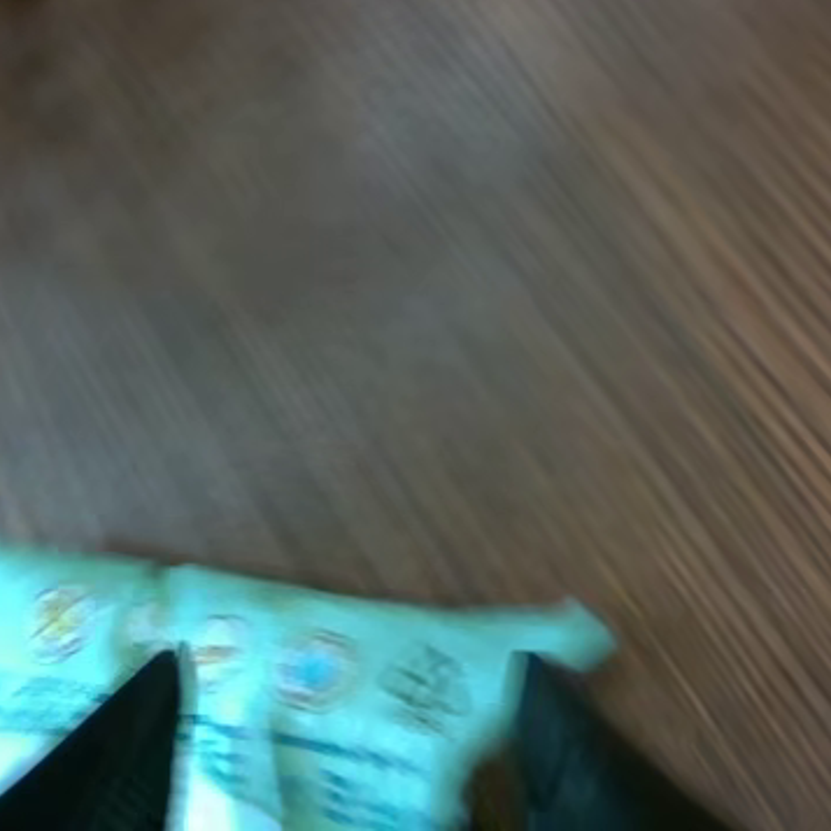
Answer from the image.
1. need the TCP aimed at the green packet, camera frame up or down? Return JSON.
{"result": "down"}
2. Still short of the green packet after the jaws advance 2 inches straight ahead? Return JSON.
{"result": false}
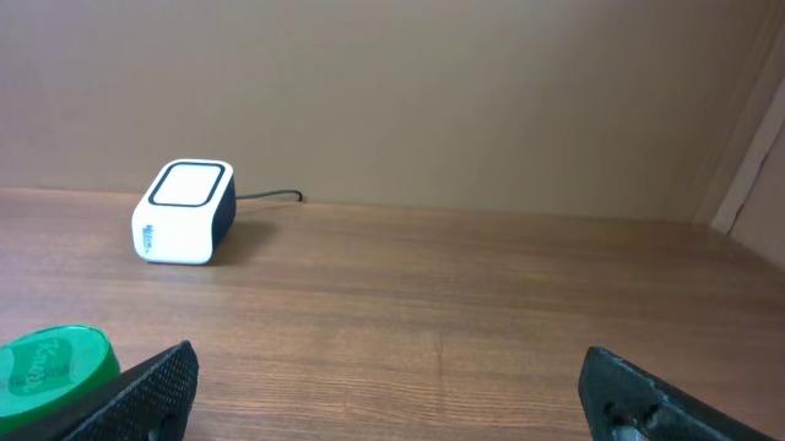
3. Still short of the green-lidded jar after the jaws advance 2 inches straight ahead? Return JSON.
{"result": true}
